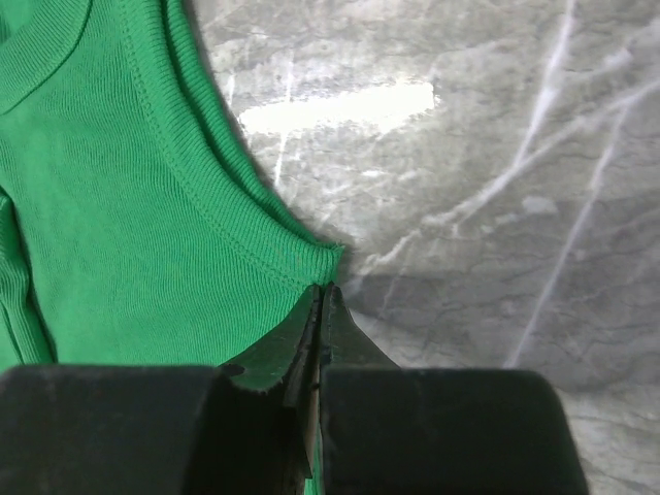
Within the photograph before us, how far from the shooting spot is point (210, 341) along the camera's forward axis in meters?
0.181

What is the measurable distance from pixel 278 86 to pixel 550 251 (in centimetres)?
10.2

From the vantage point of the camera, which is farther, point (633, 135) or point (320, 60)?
point (320, 60)

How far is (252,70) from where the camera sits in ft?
0.458

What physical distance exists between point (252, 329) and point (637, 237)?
5.39 inches

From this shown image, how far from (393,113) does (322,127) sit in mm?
25

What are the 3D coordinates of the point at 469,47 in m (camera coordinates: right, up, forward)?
(0.037, 0.055, 0.112)

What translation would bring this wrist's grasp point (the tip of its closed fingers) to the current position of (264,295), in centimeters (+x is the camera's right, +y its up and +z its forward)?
(-2.4, -0.1, 1.1)

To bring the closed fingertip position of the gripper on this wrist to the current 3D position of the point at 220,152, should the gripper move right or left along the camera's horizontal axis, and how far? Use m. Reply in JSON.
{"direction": "left", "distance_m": 0.039}

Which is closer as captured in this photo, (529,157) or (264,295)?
(529,157)

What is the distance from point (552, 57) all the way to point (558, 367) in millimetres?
93

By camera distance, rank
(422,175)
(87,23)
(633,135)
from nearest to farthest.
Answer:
(633,135) < (422,175) < (87,23)

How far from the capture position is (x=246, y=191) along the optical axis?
15.2cm

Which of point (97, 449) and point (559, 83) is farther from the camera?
point (559, 83)

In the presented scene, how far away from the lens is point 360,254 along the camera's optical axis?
145 millimetres

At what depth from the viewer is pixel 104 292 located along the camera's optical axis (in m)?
0.198

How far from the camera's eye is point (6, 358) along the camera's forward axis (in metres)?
0.246

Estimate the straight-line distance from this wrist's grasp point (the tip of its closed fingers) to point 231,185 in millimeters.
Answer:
53

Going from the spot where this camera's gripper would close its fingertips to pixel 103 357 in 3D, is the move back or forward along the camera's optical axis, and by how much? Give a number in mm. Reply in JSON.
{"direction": "forward", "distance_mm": 67}

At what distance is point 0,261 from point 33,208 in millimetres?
41

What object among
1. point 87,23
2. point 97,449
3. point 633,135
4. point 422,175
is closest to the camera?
point 97,449

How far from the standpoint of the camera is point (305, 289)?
13.9 cm

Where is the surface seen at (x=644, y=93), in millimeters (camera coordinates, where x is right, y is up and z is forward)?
(76, 38, 100)

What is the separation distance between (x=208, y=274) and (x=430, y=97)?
0.109 m

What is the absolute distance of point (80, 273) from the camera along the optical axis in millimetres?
203

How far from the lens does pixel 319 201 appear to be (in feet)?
0.475

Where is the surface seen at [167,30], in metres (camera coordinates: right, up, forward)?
(-0.061, 0.077, 0.143)
